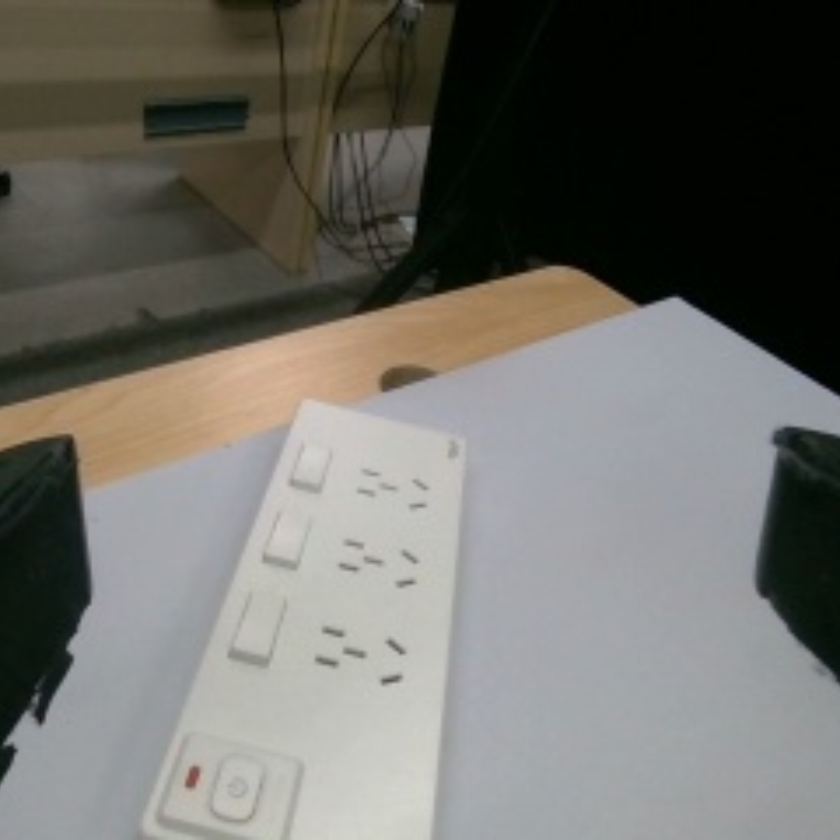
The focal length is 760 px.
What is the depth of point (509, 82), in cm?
124.5
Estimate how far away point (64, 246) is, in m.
1.72
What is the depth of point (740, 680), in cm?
31.9
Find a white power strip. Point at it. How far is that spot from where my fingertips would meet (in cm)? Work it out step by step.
Where the fingertips would meet: at (408, 470), depth ≈ 11.4 cm
White power strip: at (316, 628), depth ≈ 27.6 cm
Ahead = object depth − fingertip depth = 27.6 − 11.4 = 16.2 cm
Right of the fingertips ≈ -2.0 cm
Down from the fingertips ≈ 6.8 cm
Straight-line distance = √(ahead² + right² + down²) = √(16.2² + (-2.0)² + 6.8²) = 17.7 cm
